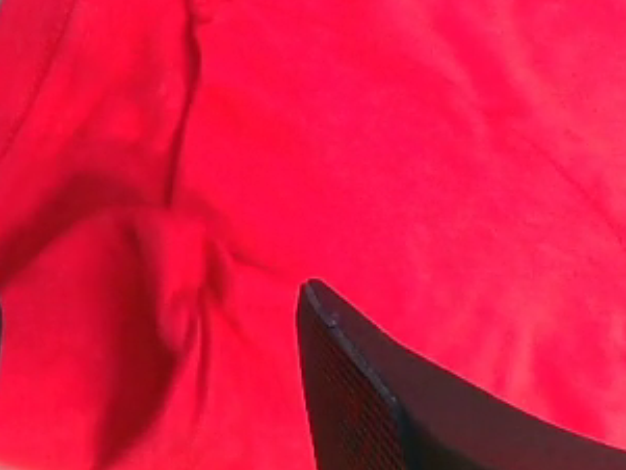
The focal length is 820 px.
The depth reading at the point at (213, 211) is 22.6 centimetres.
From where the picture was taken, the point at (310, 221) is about 23.8 centimetres away.
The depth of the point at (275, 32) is 22.2 centimetres.
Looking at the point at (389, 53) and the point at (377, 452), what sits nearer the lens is the point at (377, 452).
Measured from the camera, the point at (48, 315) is 21.5 centimetres away.
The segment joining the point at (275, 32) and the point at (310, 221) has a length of 5.5 centimetres.
